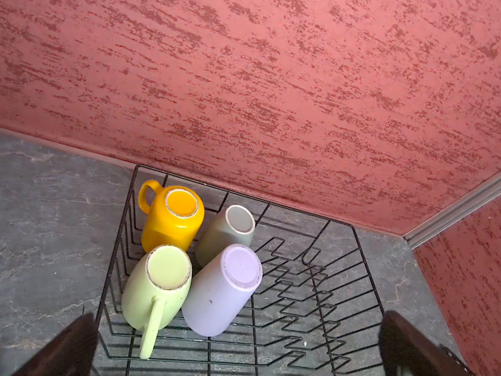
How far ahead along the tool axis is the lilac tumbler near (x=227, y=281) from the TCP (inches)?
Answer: 7.5
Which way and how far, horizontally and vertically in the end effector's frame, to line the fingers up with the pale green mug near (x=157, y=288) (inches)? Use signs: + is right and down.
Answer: [-3.5, 7.1]
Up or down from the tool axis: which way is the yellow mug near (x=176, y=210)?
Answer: down
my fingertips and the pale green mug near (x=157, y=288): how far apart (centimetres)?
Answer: 26.8
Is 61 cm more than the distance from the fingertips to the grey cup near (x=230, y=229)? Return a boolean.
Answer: true
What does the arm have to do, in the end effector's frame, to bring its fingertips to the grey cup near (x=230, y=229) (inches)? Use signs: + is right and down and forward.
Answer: [-0.2, 7.3, 11.2]
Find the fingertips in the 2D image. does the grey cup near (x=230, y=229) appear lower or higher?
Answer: higher
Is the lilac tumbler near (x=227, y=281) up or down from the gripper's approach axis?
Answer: down
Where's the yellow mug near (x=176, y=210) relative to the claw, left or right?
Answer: left
